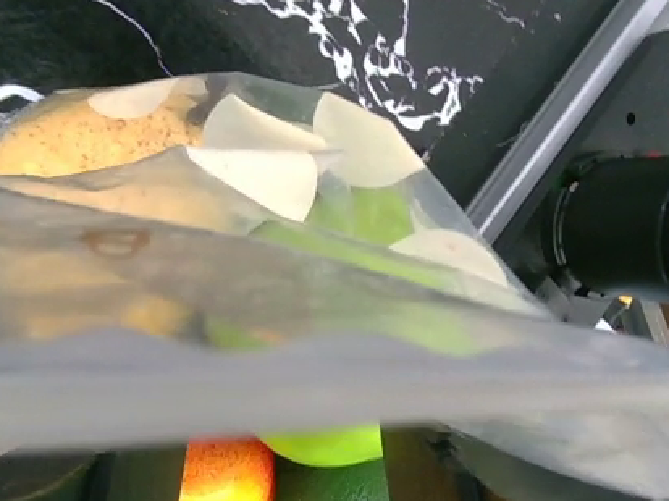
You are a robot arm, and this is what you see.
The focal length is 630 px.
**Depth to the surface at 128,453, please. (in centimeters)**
About 8.9 cm.

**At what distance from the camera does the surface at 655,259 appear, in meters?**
About 0.255 m.

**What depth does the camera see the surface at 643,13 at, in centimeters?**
About 32.4 cm.

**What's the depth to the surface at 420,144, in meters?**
About 0.279 m.

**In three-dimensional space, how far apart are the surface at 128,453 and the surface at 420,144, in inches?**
About 8.5 in.

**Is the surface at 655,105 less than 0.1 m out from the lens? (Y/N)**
N.

